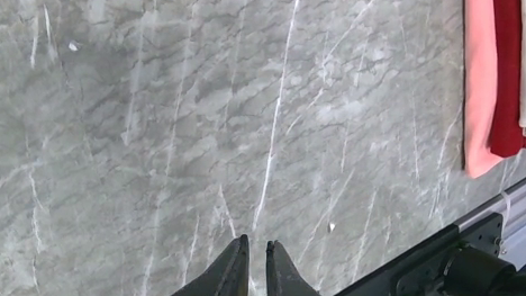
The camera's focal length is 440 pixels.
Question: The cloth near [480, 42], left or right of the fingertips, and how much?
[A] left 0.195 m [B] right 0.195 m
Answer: B

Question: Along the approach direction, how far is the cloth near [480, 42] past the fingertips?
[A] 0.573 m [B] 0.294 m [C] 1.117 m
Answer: B

